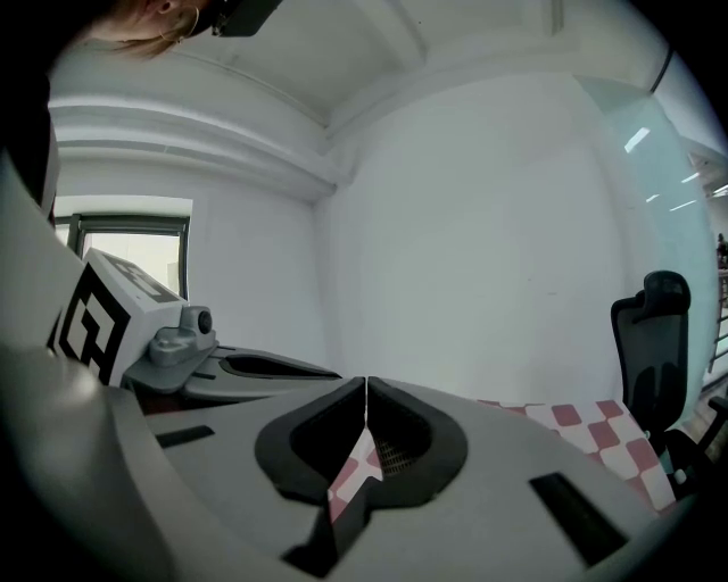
### From this vantage point, how far off is the spot at column 448, row 163?
1. 36 cm
2. 75 cm
3. 17 cm
2

### From this vantage point, how far off is the spot at column 262, row 230?
1. 217 cm
2. 98 cm
3. 146 cm
2

### From this vantage point, how far off is the spot at column 406, row 342?
1. 276 cm
2. 169 cm
3. 451 cm
4. 103 cm
4

### From this vantage point, how far off is the spot at column 254, row 291?
1. 96 cm
2. 45 cm
3. 66 cm
1

### From this vantage point, how far off is the spot at column 339, row 283?
1. 125 cm
2. 212 cm
1

### From this vantage point, how far off is the spot at column 360, row 368?
1. 217 cm
2. 128 cm
3. 371 cm
2

### Estimate the camera's range to the spot at column 465, row 330.
1. 83 cm
2. 40 cm
1

### how far the spot at column 339, row 283 from the spot at column 262, row 230
1. 117 cm
2. 210 cm
3. 65 cm
3

